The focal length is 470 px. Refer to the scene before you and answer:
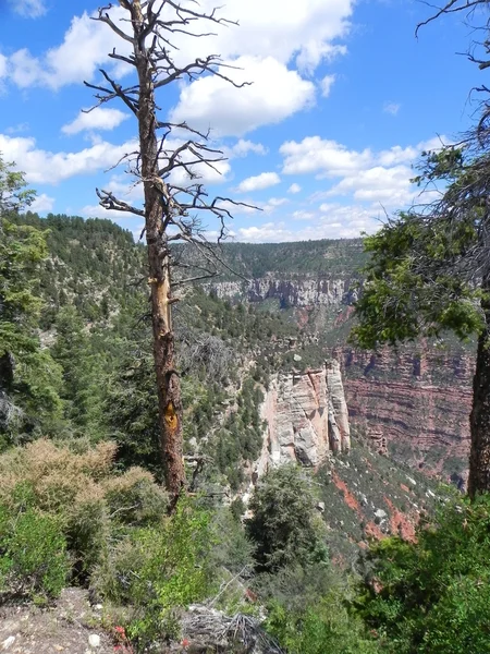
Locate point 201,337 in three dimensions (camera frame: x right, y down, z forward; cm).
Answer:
(-68, 16, 748)

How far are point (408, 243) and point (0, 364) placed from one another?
12.2m

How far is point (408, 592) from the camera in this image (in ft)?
13.5

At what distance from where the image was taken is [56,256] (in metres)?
43.7

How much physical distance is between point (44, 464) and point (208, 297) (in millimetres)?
44095

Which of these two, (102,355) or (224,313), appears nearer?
(102,355)

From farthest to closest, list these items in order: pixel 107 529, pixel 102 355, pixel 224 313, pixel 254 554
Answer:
pixel 224 313 → pixel 102 355 → pixel 254 554 → pixel 107 529

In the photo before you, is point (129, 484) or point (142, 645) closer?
point (142, 645)

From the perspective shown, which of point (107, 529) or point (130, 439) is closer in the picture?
point (107, 529)

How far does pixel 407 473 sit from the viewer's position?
2717 inches

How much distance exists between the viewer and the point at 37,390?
48.1 ft

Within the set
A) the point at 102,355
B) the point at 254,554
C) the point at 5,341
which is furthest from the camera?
the point at 102,355

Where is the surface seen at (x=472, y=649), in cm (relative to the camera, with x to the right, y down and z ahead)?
(133, 188, 275)

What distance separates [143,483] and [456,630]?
4298mm

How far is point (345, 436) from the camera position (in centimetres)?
6228

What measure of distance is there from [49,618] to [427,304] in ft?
16.1

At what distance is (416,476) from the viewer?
70562mm

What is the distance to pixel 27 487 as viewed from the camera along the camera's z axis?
5195 millimetres

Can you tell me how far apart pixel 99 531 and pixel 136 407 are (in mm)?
7970

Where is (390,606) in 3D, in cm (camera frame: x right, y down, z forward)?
(121, 233, 394)

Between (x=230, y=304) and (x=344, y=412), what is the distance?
880 inches

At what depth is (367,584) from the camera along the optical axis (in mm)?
4793

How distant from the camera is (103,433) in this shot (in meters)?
15.2
